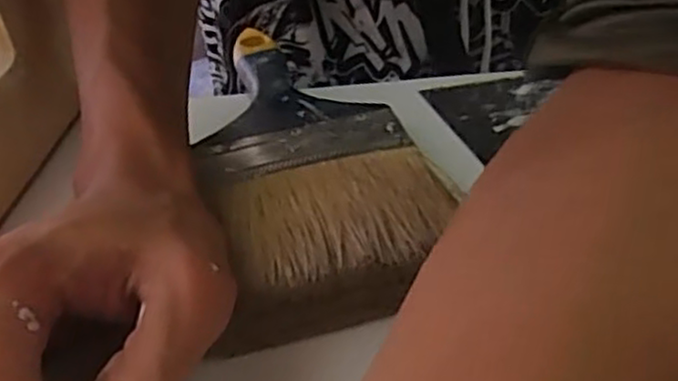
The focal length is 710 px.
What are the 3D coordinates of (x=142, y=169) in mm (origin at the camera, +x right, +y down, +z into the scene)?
(-69, -7, 251)

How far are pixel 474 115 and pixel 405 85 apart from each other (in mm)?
49

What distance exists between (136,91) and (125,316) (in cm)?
10.3

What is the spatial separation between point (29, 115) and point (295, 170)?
147mm

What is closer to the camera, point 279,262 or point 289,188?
point 279,262

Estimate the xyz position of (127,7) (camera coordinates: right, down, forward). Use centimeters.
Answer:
(-8.8, -7.6, 29.8)

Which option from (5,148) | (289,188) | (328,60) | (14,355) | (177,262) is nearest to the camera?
(14,355)

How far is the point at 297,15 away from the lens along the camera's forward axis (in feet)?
1.780

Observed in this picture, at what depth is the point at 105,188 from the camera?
0.240 metres

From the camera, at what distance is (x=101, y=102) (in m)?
0.271

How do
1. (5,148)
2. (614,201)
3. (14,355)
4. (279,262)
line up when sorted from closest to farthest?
(614,201) < (14,355) < (279,262) < (5,148)

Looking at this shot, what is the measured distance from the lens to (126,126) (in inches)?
10.26

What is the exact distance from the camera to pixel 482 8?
0.531 metres

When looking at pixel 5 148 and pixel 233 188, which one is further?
pixel 5 148

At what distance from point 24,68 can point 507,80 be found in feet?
0.789

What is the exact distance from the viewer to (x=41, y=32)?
0.358m

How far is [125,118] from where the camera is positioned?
10.32 inches

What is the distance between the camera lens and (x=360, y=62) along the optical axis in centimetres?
56.9

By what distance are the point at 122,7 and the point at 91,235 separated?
0.132 m

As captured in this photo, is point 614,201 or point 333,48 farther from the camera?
point 333,48

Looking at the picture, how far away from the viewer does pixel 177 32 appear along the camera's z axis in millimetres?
318

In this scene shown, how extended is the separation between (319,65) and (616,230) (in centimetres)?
43.7

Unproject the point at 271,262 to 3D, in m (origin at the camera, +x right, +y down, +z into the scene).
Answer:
(-0.022, 0.024, 0.235)
